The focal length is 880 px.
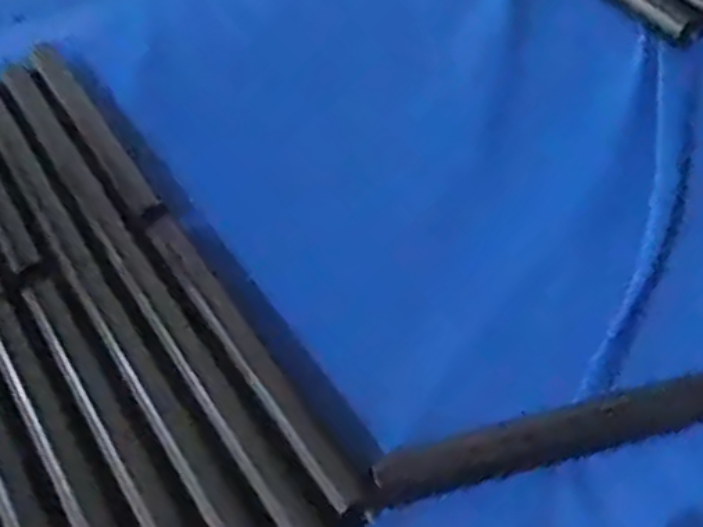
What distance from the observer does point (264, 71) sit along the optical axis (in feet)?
2.46

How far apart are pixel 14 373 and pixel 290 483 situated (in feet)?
0.54

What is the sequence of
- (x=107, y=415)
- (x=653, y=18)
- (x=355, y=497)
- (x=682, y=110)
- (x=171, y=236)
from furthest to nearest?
(x=653, y=18) → (x=682, y=110) → (x=171, y=236) → (x=107, y=415) → (x=355, y=497)

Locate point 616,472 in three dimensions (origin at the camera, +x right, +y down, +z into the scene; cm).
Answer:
(12.5, 9.9, 41.0)

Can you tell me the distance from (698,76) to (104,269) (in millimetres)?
423

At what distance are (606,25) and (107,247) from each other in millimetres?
417

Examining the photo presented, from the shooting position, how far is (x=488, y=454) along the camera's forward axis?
413 mm

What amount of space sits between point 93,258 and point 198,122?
0.23m

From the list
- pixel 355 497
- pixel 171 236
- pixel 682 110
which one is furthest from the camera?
pixel 682 110

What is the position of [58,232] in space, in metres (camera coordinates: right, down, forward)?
(-0.175, -0.019, 0.536)

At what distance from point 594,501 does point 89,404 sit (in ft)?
0.82

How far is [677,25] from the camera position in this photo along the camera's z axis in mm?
666

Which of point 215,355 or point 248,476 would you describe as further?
point 215,355

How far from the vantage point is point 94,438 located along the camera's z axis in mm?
430

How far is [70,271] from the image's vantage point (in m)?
0.51

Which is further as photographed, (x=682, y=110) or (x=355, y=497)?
(x=682, y=110)

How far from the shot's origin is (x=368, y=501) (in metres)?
0.40

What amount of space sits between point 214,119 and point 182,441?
35.7 centimetres

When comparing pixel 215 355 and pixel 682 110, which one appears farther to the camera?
pixel 682 110

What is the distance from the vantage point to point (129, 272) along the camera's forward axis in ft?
1.67

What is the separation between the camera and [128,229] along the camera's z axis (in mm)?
529

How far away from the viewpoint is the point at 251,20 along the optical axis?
2.524 ft

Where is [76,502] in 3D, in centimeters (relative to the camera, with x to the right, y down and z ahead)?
(-12.5, 10.9, 40.5)
